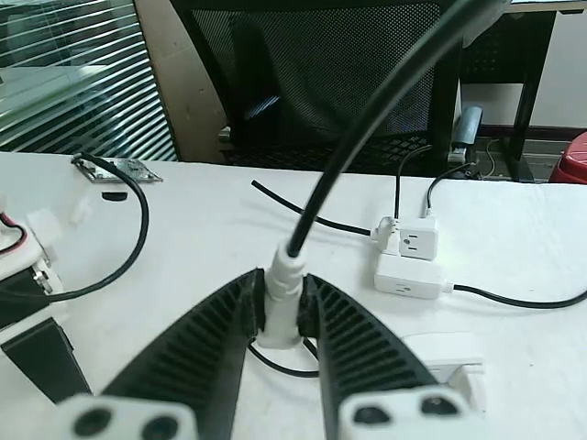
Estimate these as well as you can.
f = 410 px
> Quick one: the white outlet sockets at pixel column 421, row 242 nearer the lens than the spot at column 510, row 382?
No
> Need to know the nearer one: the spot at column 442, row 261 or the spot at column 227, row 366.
The spot at column 227, row 366
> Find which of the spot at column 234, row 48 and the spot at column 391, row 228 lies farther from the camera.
The spot at column 234, row 48
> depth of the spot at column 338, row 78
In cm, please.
Approximately 66.4 centimetres
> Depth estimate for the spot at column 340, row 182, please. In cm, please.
Approximately 46.4 centimetres
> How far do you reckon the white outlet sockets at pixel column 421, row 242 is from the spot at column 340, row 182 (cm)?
Approximately 15.0 centimetres
